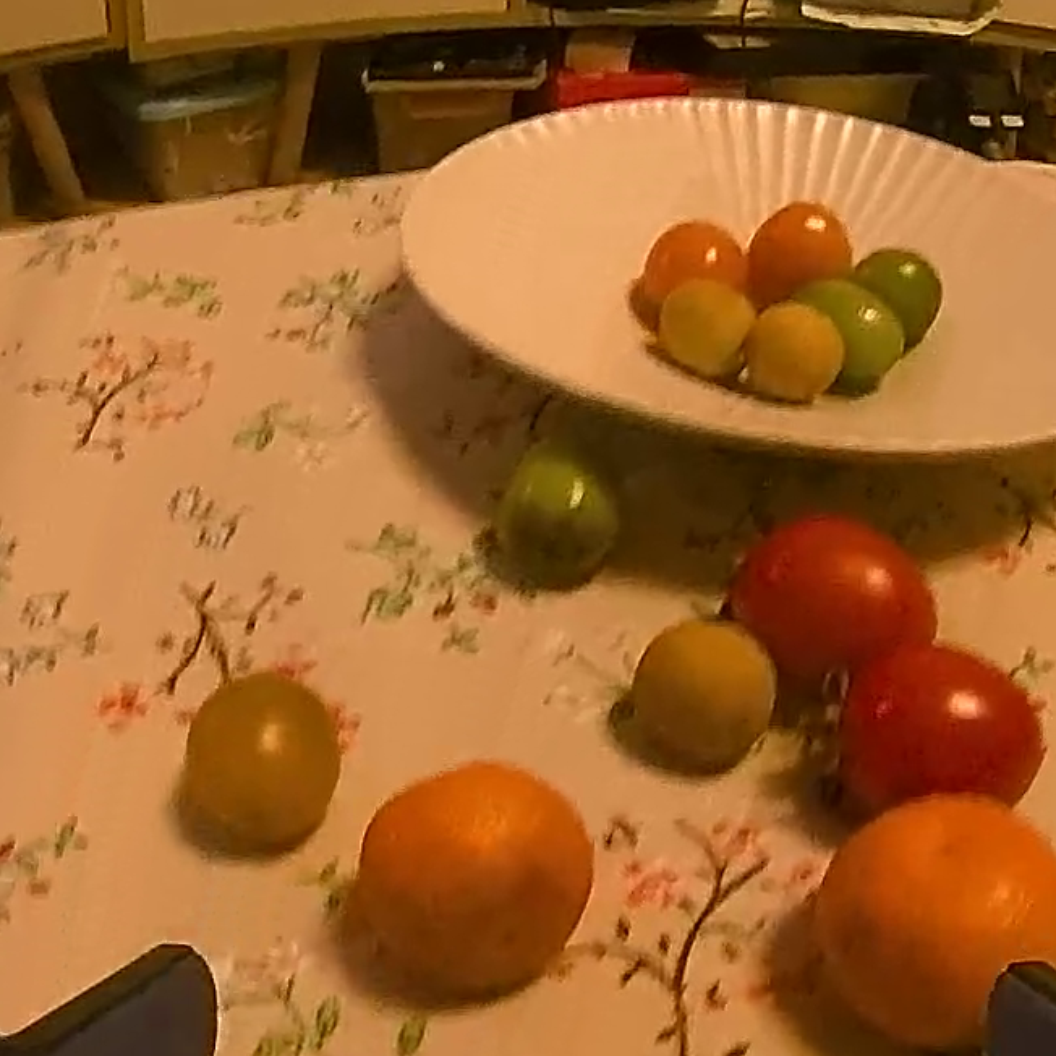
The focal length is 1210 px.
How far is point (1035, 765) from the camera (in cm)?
21.2
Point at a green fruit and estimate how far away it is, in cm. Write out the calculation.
Pixel: (559, 515)
Opposite edges: (519, 582), (589, 467)
Size in pixels = √((589 - 519)² + (582 - 467)²) = 135 px
Physical size ≈ 3.0 cm
Distance = focal length · physical size / size in pixels = 1210 · 3.0 / 135 = 26.9 cm
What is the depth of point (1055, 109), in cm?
128.7
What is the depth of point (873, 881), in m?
0.180
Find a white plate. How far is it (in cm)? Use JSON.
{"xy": [510, 261], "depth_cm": 32.0}
